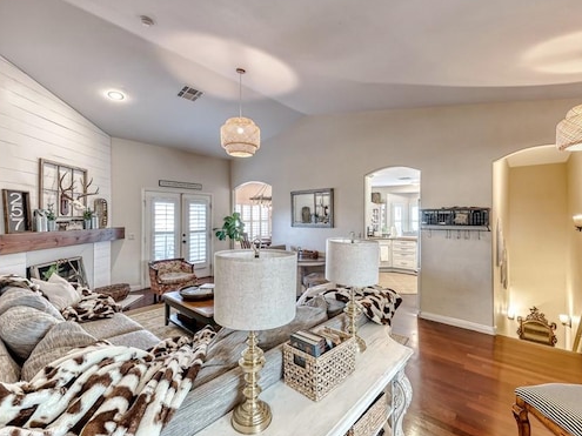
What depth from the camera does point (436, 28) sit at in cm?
207

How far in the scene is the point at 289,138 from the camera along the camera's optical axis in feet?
18.3

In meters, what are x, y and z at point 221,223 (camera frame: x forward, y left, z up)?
(6.82, 1.64, -0.14)

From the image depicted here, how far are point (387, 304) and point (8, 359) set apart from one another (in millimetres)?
2071

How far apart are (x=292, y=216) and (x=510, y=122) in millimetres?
3569

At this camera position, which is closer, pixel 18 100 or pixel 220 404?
pixel 220 404

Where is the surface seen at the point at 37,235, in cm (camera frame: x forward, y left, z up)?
(325, 287, -20)

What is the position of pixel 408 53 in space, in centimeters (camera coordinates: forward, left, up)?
(246, -99, 140)

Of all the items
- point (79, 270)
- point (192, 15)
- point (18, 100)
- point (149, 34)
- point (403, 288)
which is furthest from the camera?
point (403, 288)

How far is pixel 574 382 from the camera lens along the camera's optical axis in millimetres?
2474

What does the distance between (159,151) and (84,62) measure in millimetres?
2548

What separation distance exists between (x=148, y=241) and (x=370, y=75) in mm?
4782

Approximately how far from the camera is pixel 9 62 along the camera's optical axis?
10.3 ft

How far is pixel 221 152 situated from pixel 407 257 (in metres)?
5.20

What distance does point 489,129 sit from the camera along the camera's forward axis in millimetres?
3542

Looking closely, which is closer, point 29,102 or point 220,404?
point 220,404

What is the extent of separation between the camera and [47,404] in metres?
0.80

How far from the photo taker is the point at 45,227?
3.50m

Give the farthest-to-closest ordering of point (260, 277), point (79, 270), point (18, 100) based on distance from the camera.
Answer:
point (79, 270)
point (18, 100)
point (260, 277)

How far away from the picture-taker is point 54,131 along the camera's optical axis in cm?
382

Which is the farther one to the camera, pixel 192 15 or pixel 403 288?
pixel 403 288

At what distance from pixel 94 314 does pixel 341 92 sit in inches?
142

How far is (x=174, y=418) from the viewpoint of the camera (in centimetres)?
90
